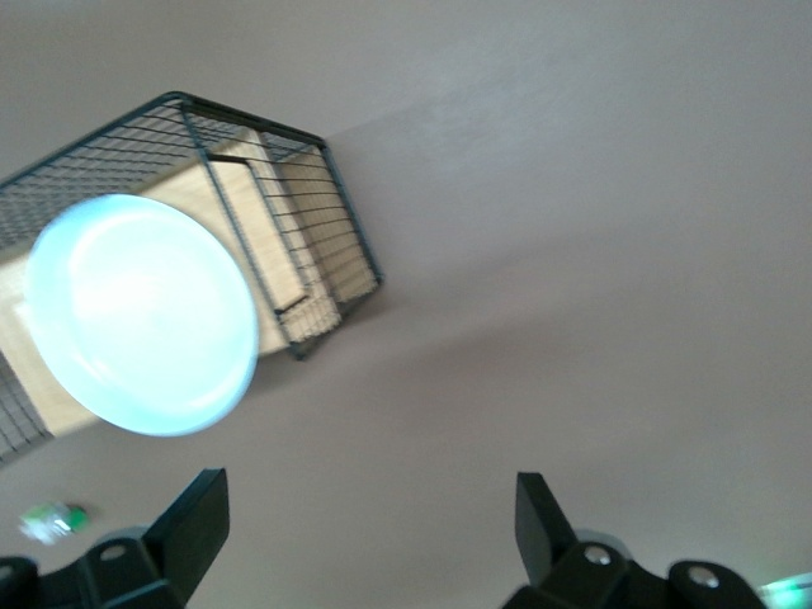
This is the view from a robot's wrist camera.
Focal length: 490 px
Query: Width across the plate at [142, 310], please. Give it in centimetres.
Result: 17.9
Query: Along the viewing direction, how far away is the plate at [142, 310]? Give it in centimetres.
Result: 35.7
